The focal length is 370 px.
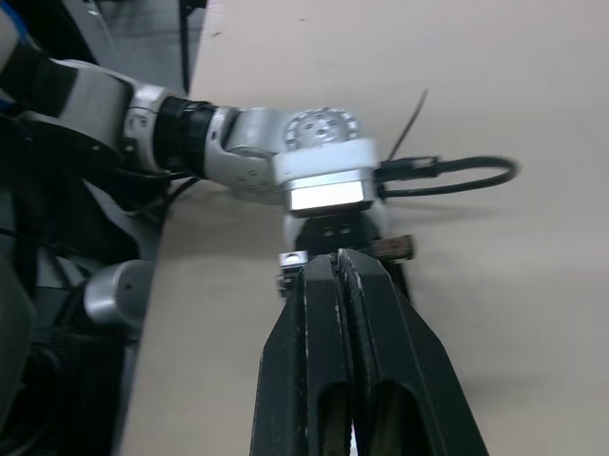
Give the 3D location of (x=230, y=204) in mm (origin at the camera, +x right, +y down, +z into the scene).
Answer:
(-67, -20, 334)

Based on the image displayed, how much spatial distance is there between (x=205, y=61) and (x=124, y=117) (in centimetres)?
23.9

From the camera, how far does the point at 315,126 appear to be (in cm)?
23.8

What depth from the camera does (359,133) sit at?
236mm

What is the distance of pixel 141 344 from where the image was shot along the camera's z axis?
0.902 ft

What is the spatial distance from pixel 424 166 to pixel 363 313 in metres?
0.18

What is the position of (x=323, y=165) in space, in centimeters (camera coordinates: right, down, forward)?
(0.9, -3.2, 19.7)

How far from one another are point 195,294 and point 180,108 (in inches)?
5.58

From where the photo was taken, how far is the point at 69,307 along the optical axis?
0.40 m

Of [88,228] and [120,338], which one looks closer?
[120,338]

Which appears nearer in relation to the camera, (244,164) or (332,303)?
(332,303)

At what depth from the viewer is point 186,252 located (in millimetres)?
314

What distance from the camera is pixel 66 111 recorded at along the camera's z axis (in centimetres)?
24.5

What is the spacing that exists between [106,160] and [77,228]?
2.128 feet

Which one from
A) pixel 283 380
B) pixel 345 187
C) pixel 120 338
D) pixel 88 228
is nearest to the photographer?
pixel 283 380

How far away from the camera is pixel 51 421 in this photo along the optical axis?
11.88 inches

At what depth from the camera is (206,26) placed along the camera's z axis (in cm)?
50.5

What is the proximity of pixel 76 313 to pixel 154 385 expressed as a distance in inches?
7.42

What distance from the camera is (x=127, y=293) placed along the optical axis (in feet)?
1.34

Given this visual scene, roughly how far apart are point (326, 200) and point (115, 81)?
0.19m

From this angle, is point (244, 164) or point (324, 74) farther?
point (324, 74)

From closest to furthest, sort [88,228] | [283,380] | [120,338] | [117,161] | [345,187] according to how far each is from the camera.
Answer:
[283,380]
[345,187]
[117,161]
[120,338]
[88,228]

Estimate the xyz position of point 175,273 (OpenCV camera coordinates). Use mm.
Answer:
(-106, 37, 304)
